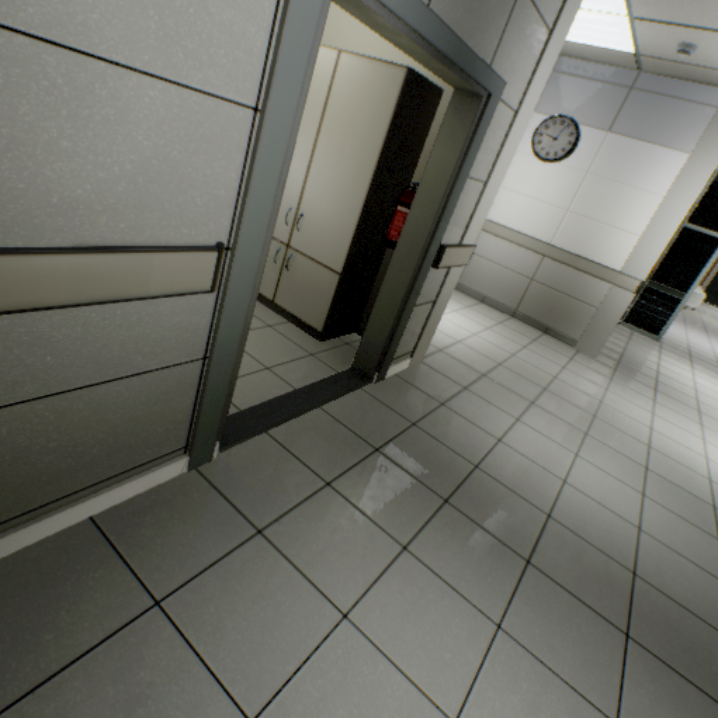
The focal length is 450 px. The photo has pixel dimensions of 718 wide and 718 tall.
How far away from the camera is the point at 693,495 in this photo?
3692 millimetres

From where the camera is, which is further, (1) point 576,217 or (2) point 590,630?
(1) point 576,217

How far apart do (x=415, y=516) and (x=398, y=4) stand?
232cm

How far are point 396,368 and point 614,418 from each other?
7.88ft

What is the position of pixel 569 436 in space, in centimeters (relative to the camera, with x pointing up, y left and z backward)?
(-64, -177, -388)

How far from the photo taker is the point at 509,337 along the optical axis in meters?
5.79

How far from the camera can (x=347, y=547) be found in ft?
6.91

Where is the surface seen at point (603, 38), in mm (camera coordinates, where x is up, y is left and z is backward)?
(3376, -2563, -4703)

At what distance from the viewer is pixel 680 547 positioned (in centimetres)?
301

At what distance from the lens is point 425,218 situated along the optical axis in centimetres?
298

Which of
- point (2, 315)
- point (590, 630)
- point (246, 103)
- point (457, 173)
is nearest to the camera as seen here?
point (2, 315)

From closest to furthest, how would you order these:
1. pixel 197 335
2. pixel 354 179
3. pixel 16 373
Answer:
pixel 16 373, pixel 197 335, pixel 354 179

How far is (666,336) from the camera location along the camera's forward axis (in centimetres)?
940

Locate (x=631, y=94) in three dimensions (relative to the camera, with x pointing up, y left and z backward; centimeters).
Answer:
(318, -327, -541)

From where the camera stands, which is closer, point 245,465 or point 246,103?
point 246,103

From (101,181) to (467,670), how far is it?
2.11 meters

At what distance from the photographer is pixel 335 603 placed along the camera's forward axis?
184cm

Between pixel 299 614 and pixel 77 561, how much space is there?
2.77 ft

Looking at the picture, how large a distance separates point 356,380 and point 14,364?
2393 millimetres

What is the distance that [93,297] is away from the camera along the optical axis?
1300 mm

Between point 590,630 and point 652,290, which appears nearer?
point 590,630

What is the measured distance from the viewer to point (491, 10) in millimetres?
2247

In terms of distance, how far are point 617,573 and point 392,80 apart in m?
3.32
